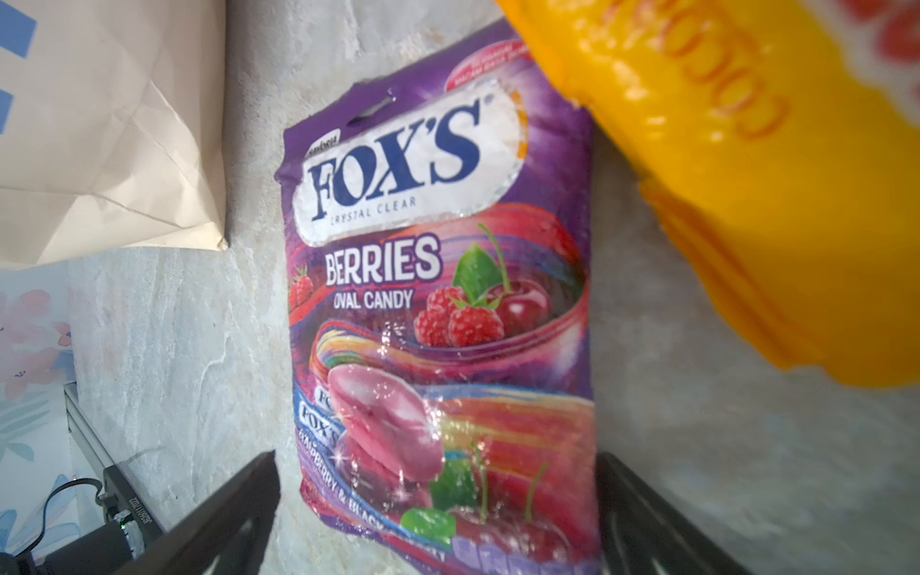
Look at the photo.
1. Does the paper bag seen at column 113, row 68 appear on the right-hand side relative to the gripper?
No
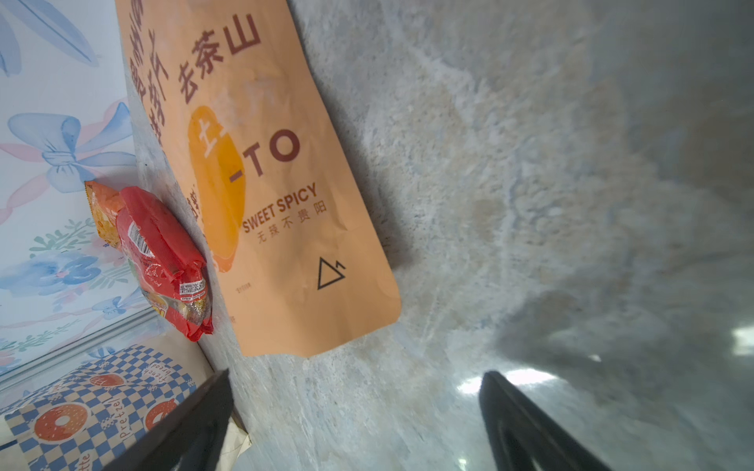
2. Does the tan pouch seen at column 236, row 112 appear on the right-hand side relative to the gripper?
No
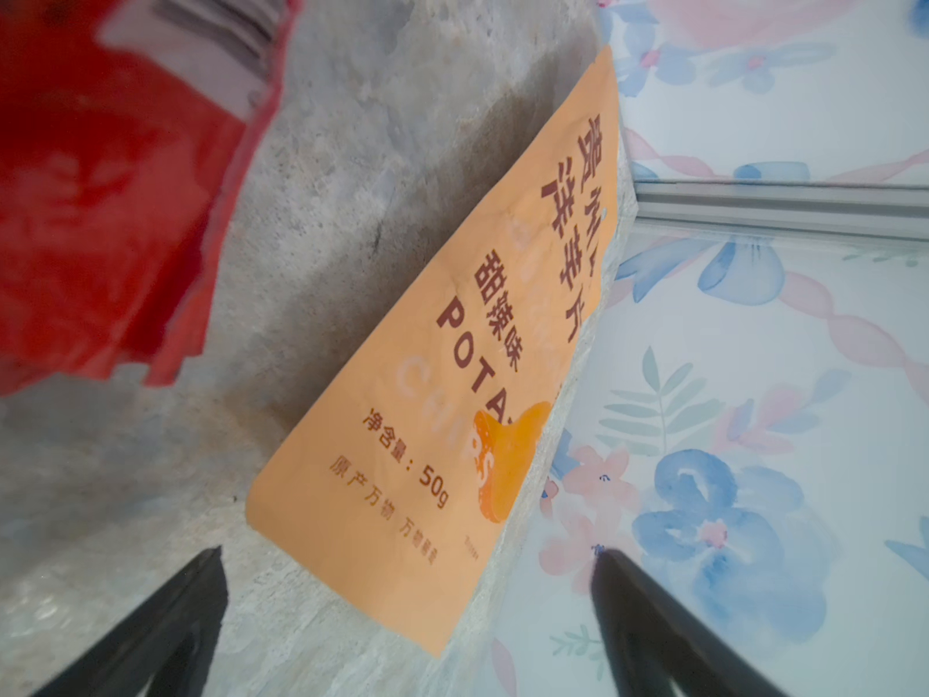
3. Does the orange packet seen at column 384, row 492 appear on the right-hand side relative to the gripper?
No
